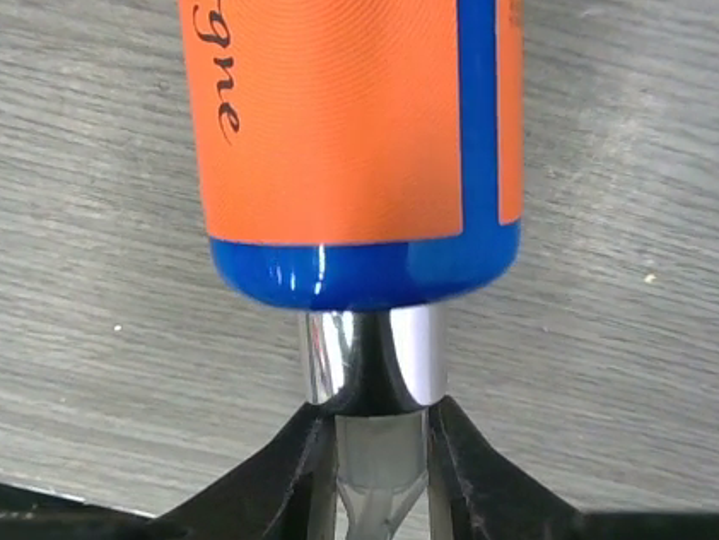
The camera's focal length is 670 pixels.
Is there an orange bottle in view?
yep
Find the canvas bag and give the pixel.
no canvas bag in view
